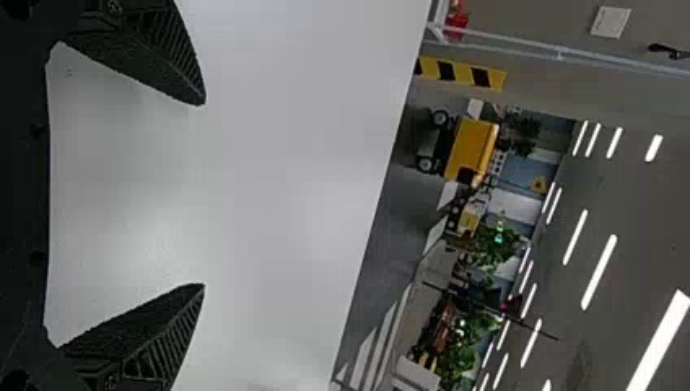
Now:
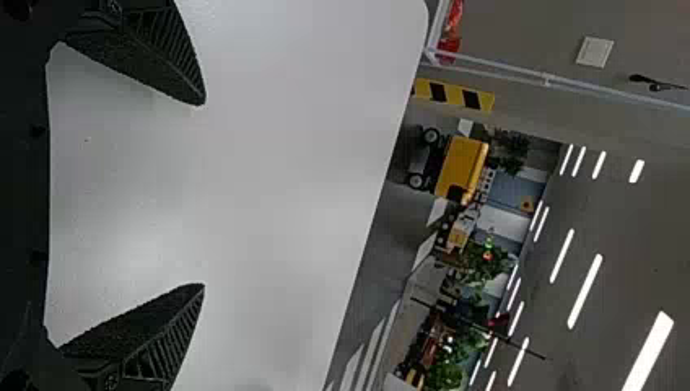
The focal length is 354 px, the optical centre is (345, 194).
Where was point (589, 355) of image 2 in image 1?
[604, 336]
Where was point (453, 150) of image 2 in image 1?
[462, 132]
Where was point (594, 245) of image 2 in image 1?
[608, 226]
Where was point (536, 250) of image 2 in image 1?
[548, 232]
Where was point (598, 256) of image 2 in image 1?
[612, 237]
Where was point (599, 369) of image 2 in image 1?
[614, 349]
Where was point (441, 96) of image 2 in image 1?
[450, 75]
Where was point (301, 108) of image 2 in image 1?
[302, 67]
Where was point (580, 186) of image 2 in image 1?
[594, 166]
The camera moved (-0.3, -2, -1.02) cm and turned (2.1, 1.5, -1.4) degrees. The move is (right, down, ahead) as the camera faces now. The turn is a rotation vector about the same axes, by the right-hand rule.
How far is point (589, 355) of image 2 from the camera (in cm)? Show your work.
In image 1: (604, 336)
Lens distortion: small
Corrected for the turn = (604, 336) rotated by (-2.1, -1.5, 1.4) degrees = (590, 355)
Disparity in x = 590 − 589 = 1 px, too small to triangulate
Estimated depth ≈ 444.9 cm
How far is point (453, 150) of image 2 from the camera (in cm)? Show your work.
In image 1: (462, 132)
Lens distortion: small
Corrected for the turn = (462, 132) rotated by (-2.1, -1.5, 1.4) degrees = (452, 148)
Disparity in y = 148 − 150 = -2 px, too small to triangulate
Estimated depth ≈ 391.5 cm
